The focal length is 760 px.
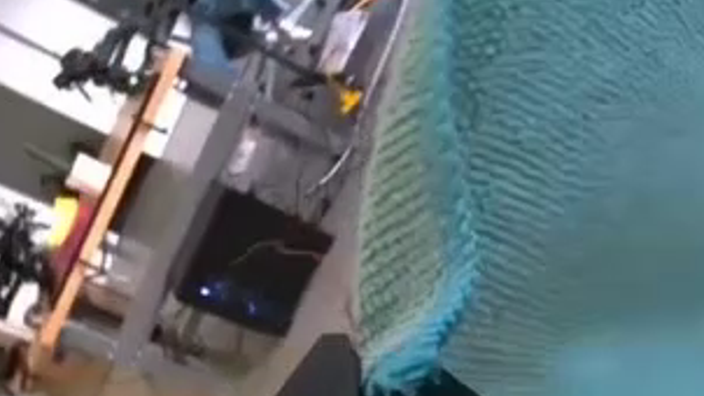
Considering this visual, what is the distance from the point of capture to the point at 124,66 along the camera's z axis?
307.0cm

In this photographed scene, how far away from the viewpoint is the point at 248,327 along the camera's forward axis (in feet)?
9.249

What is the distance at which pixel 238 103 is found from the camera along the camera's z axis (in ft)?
10.026

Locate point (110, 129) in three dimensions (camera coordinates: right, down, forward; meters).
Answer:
(-0.992, -0.280, 3.046)

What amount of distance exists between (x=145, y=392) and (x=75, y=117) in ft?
4.500

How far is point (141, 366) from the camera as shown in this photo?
2971 millimetres

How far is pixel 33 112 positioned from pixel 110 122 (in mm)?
338

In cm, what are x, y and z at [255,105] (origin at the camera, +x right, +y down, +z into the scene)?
(-40.8, -37.8, 314.3)

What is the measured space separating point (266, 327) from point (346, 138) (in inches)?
34.64

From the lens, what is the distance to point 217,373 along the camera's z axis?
119.80 inches

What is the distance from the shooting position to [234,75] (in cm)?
323.9

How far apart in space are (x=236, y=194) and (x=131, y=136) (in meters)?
0.440

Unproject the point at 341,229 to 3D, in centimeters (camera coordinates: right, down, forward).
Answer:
(-4.8, 12.6, 294.1)

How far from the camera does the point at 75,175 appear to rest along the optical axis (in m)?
2.776

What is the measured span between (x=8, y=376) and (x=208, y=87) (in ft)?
5.511

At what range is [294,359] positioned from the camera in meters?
2.693

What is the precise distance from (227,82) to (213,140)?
1.032 feet

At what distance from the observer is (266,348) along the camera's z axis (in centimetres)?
287.8
